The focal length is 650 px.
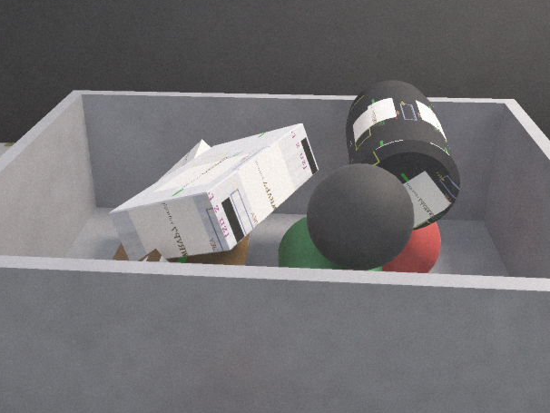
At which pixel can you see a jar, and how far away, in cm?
[405,145], 43.1 cm

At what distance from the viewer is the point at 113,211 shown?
0.395m

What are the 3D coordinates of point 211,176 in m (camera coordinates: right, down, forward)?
(-0.038, -0.018, 0.388)

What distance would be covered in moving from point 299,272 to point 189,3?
0.607 metres

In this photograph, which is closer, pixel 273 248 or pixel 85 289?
pixel 85 289

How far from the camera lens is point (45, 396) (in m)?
0.372

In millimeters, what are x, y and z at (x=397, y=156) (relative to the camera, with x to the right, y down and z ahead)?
(80, -33, 432)

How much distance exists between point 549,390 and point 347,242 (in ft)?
0.433

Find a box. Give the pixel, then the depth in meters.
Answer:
[216,196], 0.359 meters

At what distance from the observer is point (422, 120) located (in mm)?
462

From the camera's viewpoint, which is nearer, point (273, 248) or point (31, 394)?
point (31, 394)

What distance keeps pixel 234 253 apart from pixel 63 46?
54.0 cm

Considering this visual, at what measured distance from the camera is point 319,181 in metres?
0.617

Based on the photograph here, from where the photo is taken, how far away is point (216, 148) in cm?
47.8

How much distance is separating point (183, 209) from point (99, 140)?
27.8cm

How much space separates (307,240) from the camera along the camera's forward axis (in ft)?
1.482

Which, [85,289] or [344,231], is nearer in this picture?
[85,289]

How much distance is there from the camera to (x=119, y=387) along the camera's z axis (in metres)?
0.365

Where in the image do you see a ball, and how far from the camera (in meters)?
(360,217), 0.378 meters

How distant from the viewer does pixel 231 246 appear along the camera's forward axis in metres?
0.364
